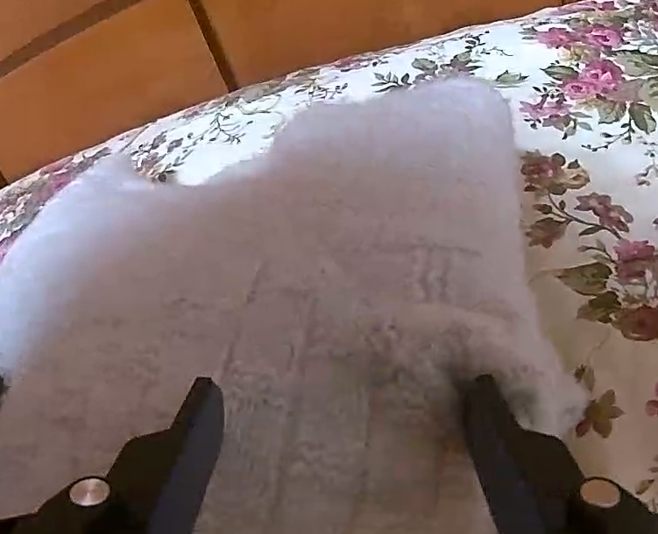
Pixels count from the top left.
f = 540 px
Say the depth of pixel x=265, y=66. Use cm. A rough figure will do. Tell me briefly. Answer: Pixel x=265, y=66 sits about 61 cm away.
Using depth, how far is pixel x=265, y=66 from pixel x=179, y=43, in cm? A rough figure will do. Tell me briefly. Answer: Around 11 cm.
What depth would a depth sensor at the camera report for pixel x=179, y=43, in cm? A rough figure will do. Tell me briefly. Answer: 59 cm.
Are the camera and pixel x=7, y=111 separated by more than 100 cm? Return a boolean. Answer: false
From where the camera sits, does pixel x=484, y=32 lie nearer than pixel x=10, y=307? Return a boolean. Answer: false
